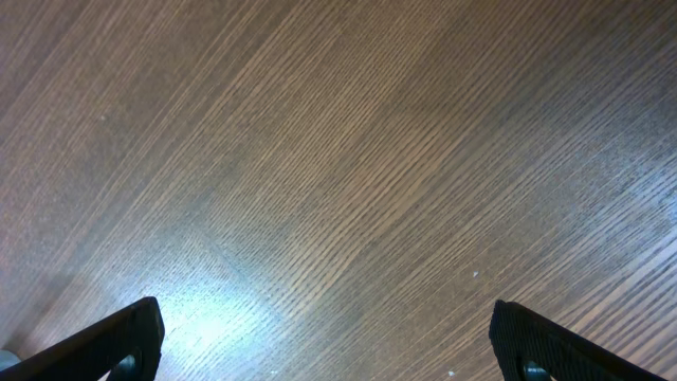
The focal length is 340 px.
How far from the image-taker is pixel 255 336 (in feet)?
0.806

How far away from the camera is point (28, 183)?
0.272 meters

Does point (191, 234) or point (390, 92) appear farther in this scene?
point (191, 234)

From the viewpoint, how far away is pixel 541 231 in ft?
0.684

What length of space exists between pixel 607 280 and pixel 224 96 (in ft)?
0.888

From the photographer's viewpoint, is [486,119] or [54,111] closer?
[486,119]

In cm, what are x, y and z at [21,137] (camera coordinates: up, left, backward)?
(4.2, 25.0, -27.1)

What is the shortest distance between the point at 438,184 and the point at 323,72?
10.4 cm

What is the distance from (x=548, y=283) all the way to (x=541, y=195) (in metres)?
0.055

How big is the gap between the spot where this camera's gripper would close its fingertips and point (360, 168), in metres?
0.140

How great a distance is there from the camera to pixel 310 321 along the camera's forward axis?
238 millimetres

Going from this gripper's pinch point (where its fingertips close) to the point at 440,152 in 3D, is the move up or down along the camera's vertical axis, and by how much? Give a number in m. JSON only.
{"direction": "up", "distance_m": 0.058}

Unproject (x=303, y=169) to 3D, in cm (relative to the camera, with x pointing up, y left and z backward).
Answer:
(1.3, 2.2, -23.2)

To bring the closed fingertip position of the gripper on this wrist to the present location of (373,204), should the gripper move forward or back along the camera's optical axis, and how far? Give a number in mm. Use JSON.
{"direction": "forward", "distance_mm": 130}

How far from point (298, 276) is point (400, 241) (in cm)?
7.4

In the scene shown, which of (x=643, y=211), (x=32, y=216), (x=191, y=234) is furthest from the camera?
(x=32, y=216)

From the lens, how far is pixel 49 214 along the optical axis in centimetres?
27.1

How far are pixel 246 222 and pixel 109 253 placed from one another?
118mm

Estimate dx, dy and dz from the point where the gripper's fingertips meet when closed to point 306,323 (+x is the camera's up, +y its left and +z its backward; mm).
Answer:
(-58, 20, -143)

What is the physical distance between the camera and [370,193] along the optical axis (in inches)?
8.85

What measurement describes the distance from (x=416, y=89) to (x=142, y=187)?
0.208 m

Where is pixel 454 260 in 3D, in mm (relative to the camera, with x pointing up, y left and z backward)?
(-46, -76, -218)

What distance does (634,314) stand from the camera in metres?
0.203

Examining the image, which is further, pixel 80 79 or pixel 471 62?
pixel 80 79

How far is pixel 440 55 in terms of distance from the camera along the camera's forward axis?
212mm

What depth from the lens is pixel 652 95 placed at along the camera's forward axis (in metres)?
0.194

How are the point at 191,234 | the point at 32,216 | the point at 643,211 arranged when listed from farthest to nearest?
the point at 32,216 > the point at 191,234 > the point at 643,211
